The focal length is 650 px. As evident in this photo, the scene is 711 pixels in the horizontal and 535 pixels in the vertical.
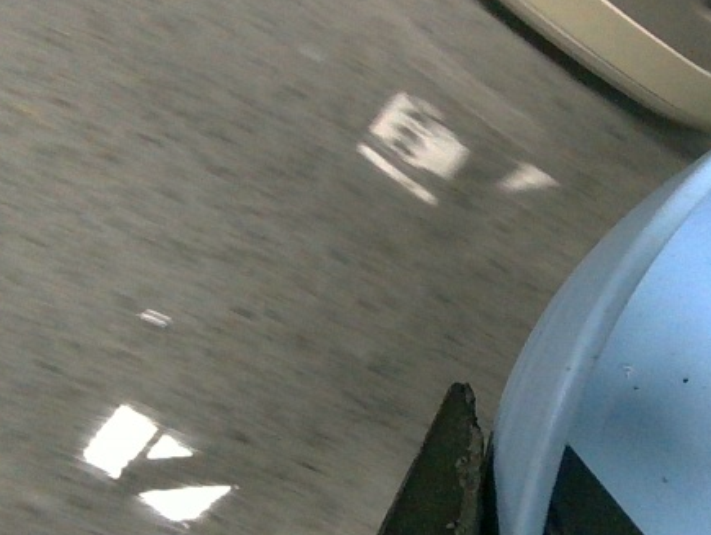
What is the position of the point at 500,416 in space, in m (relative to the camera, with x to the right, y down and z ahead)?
(0.019, 0.020, 0.085)

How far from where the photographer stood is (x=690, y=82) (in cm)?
15.3

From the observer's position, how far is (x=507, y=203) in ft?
0.610

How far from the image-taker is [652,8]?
139 mm

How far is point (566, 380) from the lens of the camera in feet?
0.221

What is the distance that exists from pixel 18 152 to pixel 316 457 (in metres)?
0.107

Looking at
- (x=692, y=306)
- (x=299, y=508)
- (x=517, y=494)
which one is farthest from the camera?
(x=299, y=508)

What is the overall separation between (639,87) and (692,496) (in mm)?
103

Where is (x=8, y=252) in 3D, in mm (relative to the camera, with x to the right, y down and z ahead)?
(-84, -3, 168)

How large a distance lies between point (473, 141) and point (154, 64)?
8.8cm

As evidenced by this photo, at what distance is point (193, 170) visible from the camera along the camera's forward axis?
17.6 cm

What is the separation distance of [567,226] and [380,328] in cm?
6.3

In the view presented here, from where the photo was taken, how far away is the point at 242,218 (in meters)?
0.176

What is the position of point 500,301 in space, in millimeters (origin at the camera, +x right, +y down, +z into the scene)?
(41, 10, 182)

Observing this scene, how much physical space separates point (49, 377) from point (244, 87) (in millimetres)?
89

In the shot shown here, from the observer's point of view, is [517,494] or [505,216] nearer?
[517,494]

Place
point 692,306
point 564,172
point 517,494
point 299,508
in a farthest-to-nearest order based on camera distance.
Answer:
1. point 564,172
2. point 299,508
3. point 692,306
4. point 517,494

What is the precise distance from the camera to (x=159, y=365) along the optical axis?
168 millimetres

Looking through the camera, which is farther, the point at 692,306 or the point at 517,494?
the point at 692,306

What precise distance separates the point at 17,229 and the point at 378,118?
9.6 centimetres

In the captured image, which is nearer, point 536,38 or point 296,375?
point 296,375

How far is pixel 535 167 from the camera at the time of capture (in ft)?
0.618

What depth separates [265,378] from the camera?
17.1 cm
